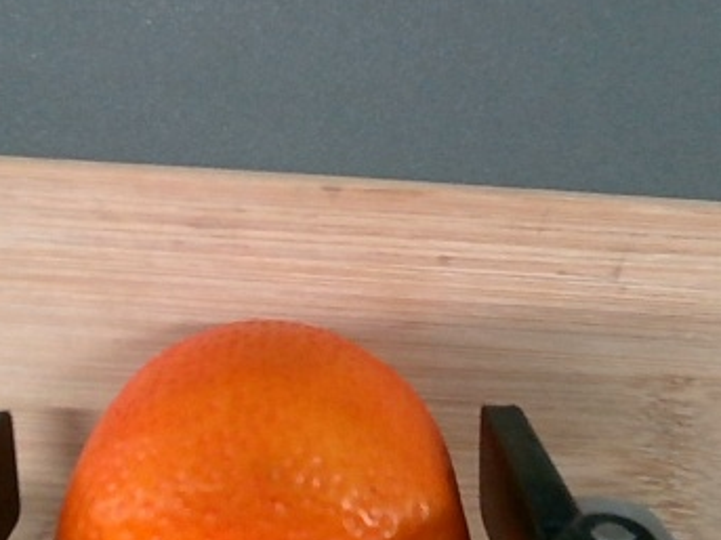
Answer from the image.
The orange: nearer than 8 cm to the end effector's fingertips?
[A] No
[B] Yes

B

